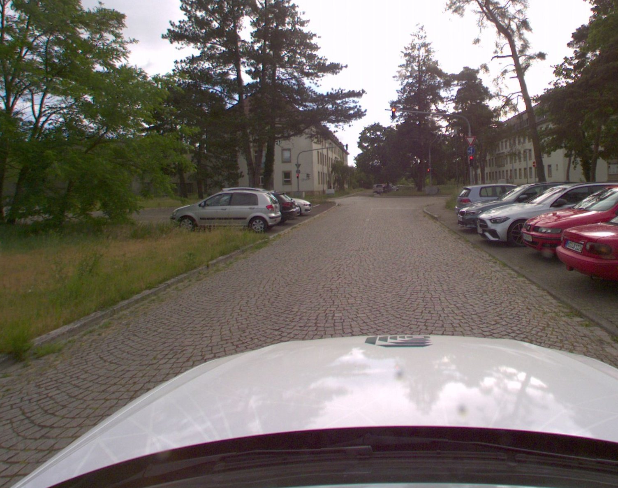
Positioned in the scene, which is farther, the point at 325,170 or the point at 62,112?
the point at 325,170

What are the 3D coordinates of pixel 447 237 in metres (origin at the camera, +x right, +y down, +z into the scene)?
(4.08, -0.14, 11.24)

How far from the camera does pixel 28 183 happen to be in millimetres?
14437

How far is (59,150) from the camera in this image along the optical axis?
13039 mm

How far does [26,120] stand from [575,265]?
16.9 meters

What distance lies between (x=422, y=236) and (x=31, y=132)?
480 inches

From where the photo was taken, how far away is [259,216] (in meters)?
15.0

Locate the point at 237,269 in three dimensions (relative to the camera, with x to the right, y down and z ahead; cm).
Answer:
(-128, 45, 836)

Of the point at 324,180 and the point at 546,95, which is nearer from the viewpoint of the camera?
the point at 546,95

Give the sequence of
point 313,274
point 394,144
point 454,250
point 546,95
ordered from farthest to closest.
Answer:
point 394,144 > point 546,95 > point 454,250 > point 313,274

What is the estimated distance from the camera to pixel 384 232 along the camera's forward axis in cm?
1280

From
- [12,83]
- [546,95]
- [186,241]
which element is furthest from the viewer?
[12,83]

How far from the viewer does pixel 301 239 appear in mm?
12438

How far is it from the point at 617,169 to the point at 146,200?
6782cm

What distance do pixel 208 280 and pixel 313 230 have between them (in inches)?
307

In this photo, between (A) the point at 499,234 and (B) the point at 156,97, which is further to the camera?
(B) the point at 156,97

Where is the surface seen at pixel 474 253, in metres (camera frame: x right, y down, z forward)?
(3.77, 0.25, 8.62)

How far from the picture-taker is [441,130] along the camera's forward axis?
169 feet

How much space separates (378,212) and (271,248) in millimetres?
12826

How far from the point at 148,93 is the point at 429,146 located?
46.4 m

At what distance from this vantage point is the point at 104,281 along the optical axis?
23.3 ft

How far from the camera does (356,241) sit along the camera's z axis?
10942 millimetres

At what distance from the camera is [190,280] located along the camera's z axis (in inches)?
314
